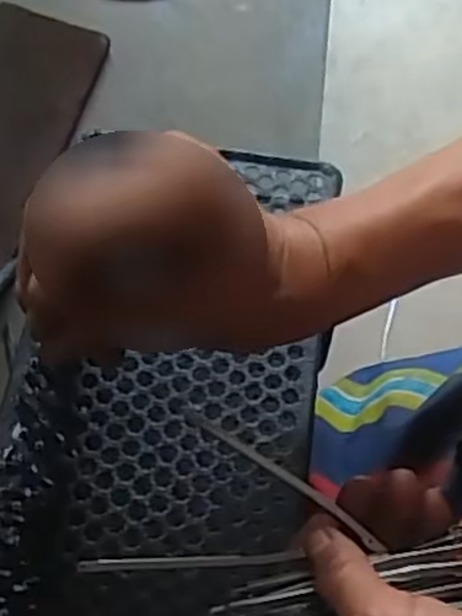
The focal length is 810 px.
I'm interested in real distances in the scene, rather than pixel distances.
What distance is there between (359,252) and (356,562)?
0.115m

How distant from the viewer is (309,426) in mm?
381

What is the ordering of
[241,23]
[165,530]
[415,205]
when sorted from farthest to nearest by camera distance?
[241,23] → [165,530] → [415,205]

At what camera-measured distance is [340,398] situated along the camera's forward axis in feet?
1.762

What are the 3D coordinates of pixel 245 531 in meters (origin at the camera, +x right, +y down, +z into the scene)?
(0.006, 0.100, 0.359)

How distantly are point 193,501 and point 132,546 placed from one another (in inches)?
1.34

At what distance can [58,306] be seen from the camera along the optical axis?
0.274 m

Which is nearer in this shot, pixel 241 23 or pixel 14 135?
pixel 14 135

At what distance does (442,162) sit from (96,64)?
1.065 ft

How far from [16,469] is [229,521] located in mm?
102

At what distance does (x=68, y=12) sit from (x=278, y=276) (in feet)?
1.284

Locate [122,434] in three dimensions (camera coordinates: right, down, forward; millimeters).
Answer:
(-52, 60, 381)

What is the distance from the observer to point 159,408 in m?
0.388

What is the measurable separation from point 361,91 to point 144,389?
0.935m

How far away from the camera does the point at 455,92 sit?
125.3 cm

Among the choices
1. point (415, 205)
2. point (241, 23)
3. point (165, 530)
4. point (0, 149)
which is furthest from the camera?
point (241, 23)

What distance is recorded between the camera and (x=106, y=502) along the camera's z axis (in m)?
0.365

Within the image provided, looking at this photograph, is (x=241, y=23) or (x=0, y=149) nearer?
(x=0, y=149)

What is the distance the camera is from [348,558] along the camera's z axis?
29.5 cm

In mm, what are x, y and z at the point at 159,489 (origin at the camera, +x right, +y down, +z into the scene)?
(-33, 83, 368)

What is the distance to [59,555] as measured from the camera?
353 mm

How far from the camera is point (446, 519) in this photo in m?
0.322
